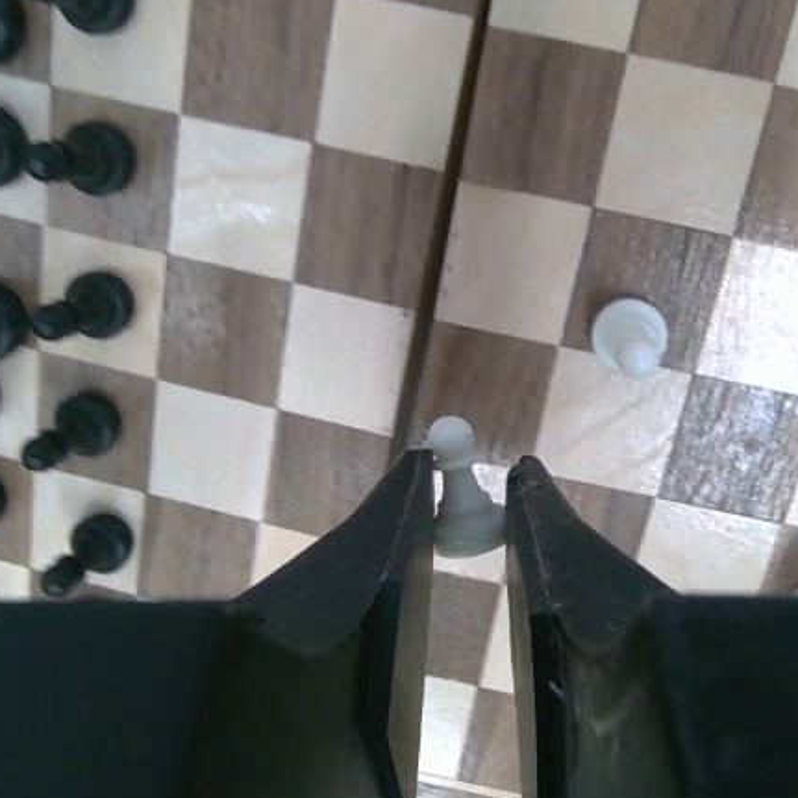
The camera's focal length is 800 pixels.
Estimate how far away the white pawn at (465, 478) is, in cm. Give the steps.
Physical size ≈ 2.5 cm
Opposite edges: (462, 419), (471, 556)
Apparent size = sqrt((471 - 462)^2 + (556 - 419)^2) = 137 px
Distance = focal length * physical size / apparent size = 800 * 2.5 / 137 = 14.6 cm
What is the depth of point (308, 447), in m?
0.190
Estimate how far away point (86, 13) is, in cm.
16.0
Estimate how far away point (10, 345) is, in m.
0.185
